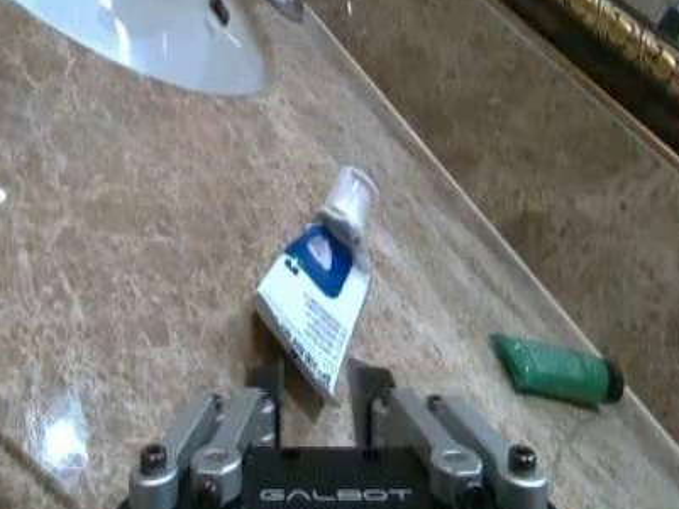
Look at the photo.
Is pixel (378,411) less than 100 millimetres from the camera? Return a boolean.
false

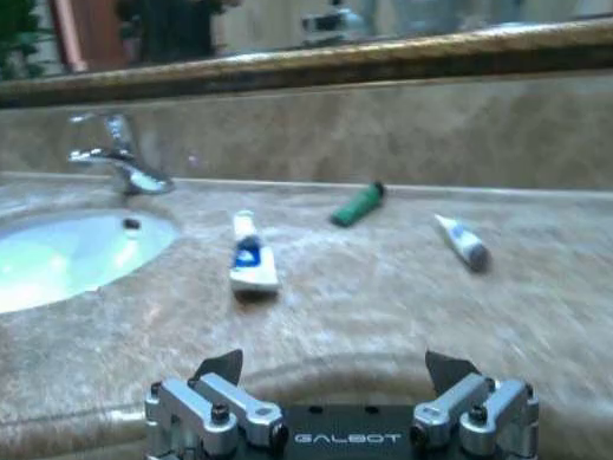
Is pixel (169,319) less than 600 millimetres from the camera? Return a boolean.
true

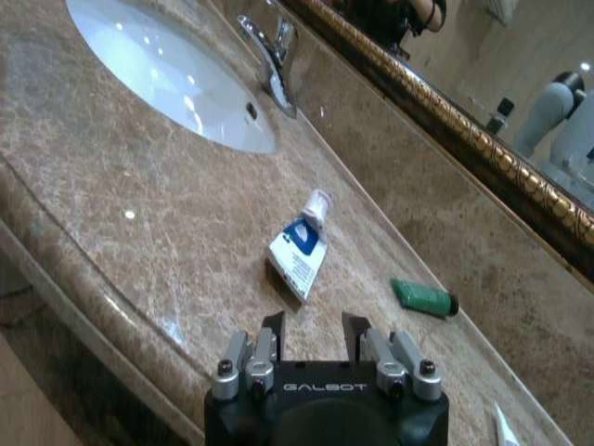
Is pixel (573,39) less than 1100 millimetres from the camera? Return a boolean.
false

